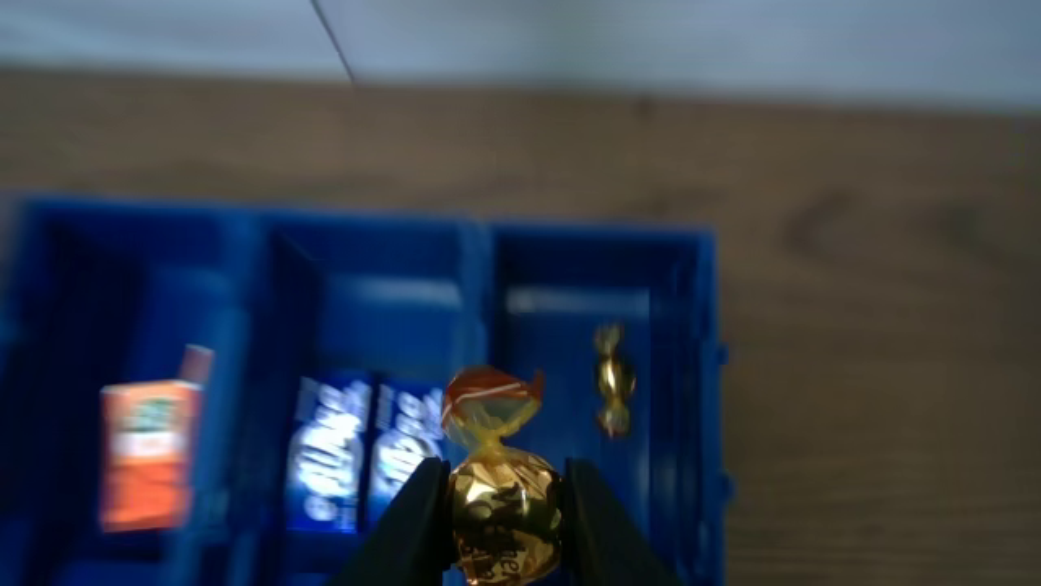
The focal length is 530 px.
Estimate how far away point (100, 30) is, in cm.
29.5
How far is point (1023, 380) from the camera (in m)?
0.295
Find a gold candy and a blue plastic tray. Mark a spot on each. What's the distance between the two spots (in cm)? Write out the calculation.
Gold candy: at (615, 373), depth: about 28.3 cm
Blue plastic tray: at (407, 298), depth: about 29.7 cm
Difference across the image: about 12.0 cm
Depth difference = 29.7 - 28.3 = 1.4 cm
Total distance = sqrt(difference across the image^2 + depth difference^2) = sqrt(12.0^2 + 1.4^2) = 12.1 cm
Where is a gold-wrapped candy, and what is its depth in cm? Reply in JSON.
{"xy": [505, 482], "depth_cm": 8.2}
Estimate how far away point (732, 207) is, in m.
0.320
